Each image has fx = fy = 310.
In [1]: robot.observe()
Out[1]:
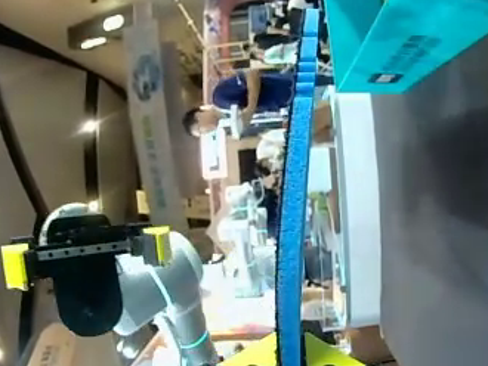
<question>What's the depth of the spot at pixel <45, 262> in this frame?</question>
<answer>8.6 inches</answer>
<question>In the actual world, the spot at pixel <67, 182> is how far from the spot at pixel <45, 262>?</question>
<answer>277.1 inches</answer>
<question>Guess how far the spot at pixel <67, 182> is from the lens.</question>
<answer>242.1 inches</answer>
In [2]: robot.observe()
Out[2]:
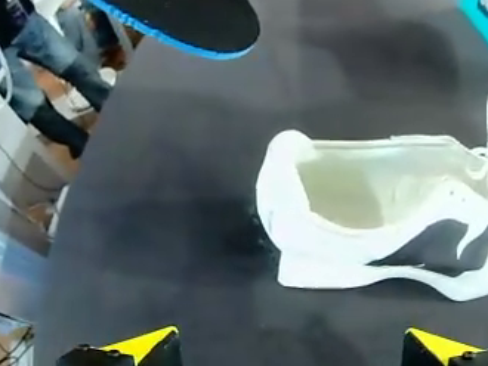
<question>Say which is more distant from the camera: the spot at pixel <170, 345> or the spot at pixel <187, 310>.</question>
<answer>The spot at pixel <187, 310></answer>
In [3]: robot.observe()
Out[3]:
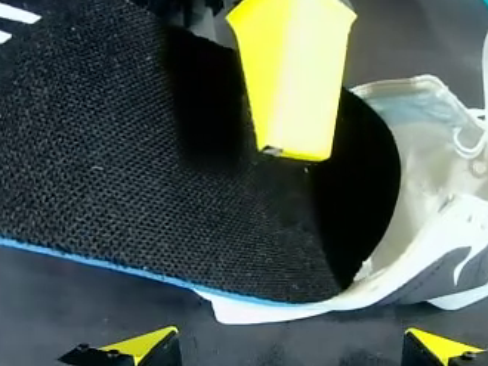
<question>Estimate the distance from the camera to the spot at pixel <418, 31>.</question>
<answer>10.6 inches</answer>
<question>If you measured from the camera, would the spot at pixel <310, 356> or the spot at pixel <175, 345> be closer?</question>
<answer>The spot at pixel <175, 345></answer>
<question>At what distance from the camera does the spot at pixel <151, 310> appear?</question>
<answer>8.0 inches</answer>
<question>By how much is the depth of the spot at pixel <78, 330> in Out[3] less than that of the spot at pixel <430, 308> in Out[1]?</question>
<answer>10.1 inches</answer>
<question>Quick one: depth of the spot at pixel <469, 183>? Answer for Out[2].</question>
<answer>6.8 inches</answer>
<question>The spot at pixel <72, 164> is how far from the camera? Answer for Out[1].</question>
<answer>251.3 inches</answer>
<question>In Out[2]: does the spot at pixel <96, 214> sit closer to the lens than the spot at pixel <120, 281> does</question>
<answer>No</answer>
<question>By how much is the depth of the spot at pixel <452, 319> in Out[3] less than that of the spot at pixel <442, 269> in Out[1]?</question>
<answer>10.3 inches</answer>
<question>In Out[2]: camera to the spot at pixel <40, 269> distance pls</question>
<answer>22.7 inches</answer>
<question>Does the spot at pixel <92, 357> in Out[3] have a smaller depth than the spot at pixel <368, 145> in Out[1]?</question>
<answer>Yes</answer>
